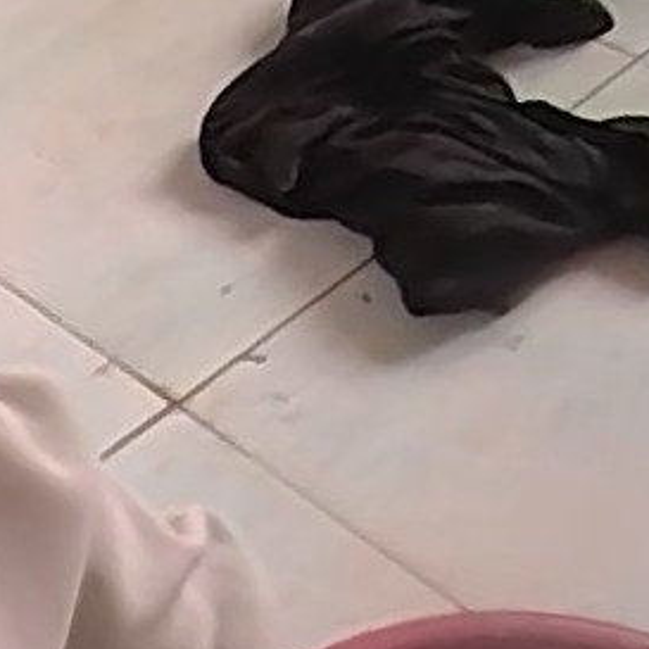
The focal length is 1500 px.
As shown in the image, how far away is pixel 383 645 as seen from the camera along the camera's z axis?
72.8 centimetres

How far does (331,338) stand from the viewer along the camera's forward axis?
101.9 cm

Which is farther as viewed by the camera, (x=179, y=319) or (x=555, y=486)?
(x=179, y=319)

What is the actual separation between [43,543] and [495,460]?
0.600m

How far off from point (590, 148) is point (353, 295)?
0.700 ft

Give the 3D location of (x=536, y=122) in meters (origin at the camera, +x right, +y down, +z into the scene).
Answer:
(0.158, -0.151, 1.114)

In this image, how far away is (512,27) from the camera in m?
1.264

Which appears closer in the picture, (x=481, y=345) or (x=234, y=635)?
(x=234, y=635)

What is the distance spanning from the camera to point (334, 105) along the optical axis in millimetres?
1144

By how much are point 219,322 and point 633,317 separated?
0.933 feet

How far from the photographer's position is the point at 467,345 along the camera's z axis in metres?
1.011

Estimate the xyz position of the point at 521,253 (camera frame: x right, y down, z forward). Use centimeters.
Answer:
(13.5, -4.9, 102.7)

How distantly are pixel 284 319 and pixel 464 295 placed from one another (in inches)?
5.01

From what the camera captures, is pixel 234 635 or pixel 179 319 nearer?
pixel 234 635

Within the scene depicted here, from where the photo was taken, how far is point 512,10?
1258 mm

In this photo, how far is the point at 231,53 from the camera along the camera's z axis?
4.197 feet

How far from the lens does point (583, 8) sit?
1262mm

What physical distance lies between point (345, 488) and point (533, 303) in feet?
0.683

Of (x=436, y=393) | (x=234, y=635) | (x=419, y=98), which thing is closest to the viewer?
(x=234, y=635)

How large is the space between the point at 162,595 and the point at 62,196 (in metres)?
0.796

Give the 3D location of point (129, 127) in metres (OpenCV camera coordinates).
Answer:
(-0.158, -0.161, 1.218)

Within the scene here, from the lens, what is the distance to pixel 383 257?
1.018 m

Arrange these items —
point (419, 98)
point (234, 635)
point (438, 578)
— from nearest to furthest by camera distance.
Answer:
point (234, 635), point (438, 578), point (419, 98)
